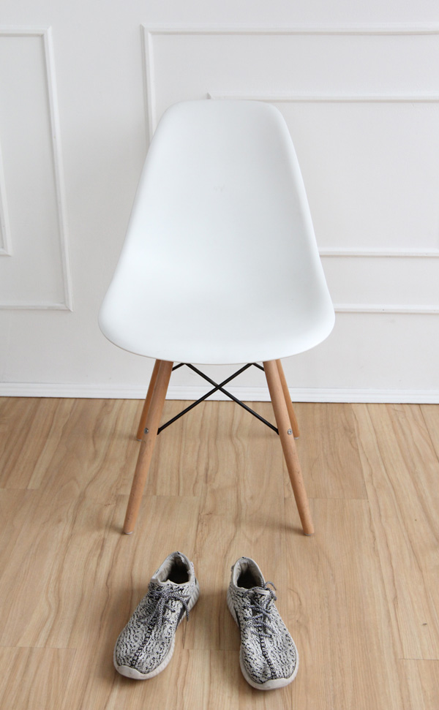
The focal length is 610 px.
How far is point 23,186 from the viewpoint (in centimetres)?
163

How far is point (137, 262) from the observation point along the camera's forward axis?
4.48 feet

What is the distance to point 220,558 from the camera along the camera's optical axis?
4.19 feet

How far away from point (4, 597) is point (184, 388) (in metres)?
0.80

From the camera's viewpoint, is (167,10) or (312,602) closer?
(312,602)

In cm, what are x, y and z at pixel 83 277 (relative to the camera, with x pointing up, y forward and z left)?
(22, 171, 38)

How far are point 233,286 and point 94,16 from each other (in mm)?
739

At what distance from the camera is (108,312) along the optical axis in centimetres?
122

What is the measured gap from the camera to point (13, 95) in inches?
60.5

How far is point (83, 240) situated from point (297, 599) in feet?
3.50

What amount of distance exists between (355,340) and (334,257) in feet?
0.84

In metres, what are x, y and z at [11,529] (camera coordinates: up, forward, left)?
(-0.39, 1.35, 0.46)

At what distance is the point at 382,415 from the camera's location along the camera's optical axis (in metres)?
1.75

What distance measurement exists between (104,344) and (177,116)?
69 cm

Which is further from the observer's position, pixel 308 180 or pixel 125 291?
pixel 308 180

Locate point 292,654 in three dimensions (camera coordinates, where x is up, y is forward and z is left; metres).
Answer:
(-0.51, 1.05, -0.12)

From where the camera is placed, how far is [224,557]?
128 centimetres

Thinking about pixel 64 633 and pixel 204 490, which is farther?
pixel 204 490

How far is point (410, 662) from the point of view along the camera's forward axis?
1.06 metres

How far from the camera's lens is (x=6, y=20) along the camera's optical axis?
1.48 metres

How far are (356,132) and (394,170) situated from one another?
0.14 metres
